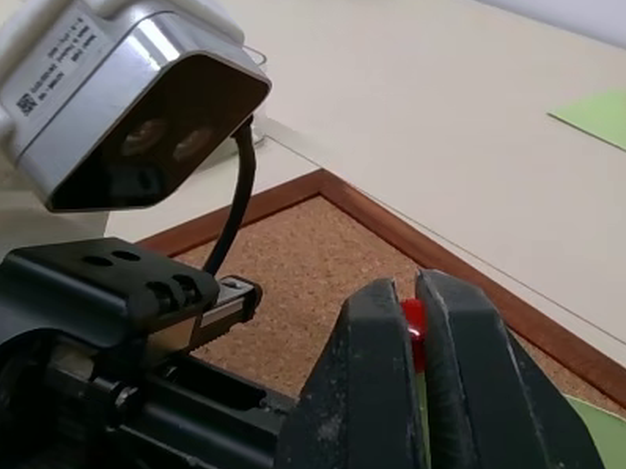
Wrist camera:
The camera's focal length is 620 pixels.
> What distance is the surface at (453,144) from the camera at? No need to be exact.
The camera is 42 centimetres from the surface at (453,144).
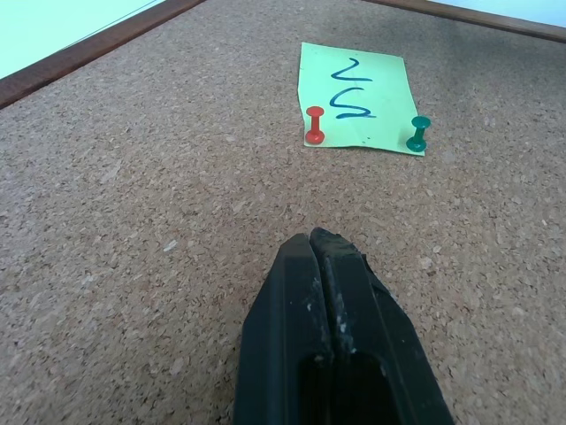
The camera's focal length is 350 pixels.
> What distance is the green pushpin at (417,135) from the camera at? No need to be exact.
The camera is 13 centimetres from the green pushpin at (417,135).
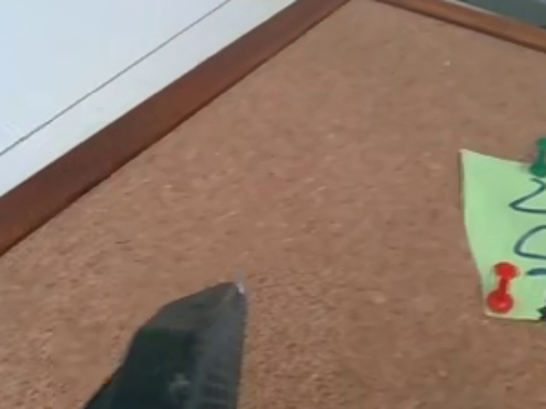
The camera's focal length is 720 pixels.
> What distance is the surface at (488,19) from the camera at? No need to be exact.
The camera is 33 centimetres from the surface at (488,19).
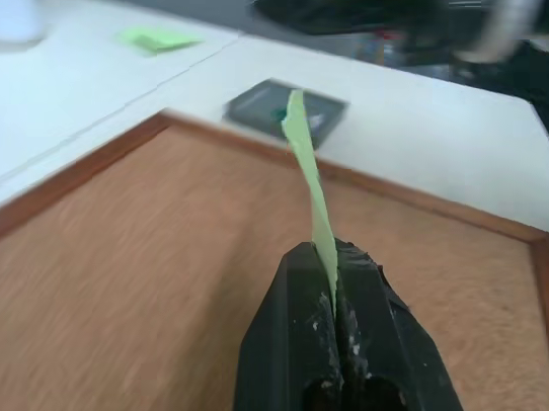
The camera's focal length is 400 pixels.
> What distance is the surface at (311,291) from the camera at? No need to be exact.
The camera is 7 centimetres from the surface at (311,291).
